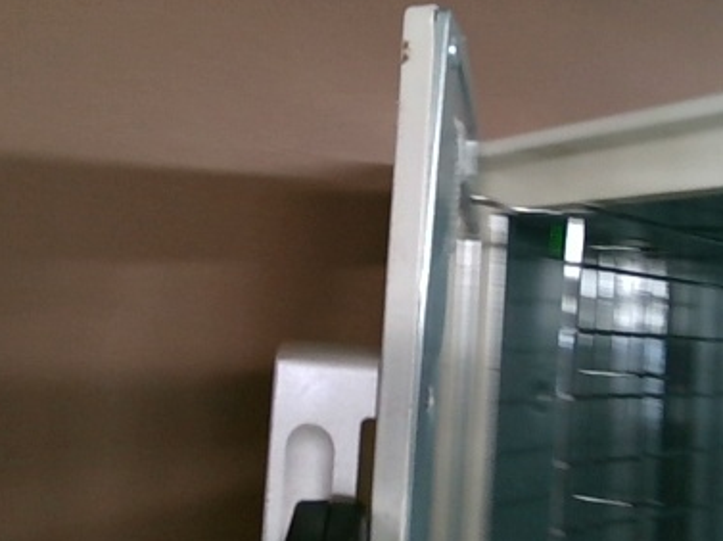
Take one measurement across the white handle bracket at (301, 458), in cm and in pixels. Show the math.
Actual size ~ 2.1 cm
Edges: (269, 456), (359, 464)
Size in pixels = sqrt((359 - 269)**2 + (464 - 456)**2) = 90 px
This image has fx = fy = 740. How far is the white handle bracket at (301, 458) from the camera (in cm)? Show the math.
Distance = focal length * actual size / size in pixels = 740 * 2.1 / 90 = 17.3 cm
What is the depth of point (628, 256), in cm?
34.2
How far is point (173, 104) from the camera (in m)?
0.273
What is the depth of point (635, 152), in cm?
25.1
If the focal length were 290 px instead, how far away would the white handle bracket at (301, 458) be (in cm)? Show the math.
Distance = focal length * actual size / size in pixels = 290 * 2.1 / 90 = 6.8 cm
